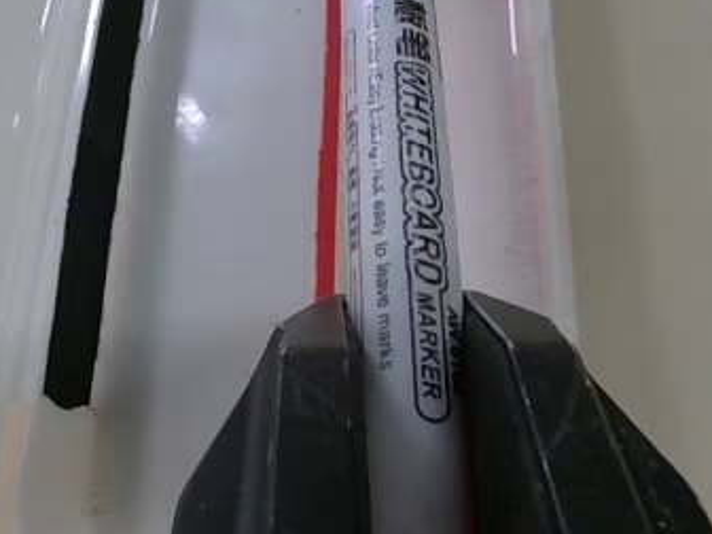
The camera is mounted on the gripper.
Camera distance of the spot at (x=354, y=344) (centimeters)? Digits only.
9.0
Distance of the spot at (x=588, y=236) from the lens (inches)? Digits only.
5.6
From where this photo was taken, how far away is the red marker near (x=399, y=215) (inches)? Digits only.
3.9
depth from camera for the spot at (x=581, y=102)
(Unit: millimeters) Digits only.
151
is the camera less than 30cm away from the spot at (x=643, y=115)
Yes
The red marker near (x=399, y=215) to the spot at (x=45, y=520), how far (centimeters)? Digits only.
8.6
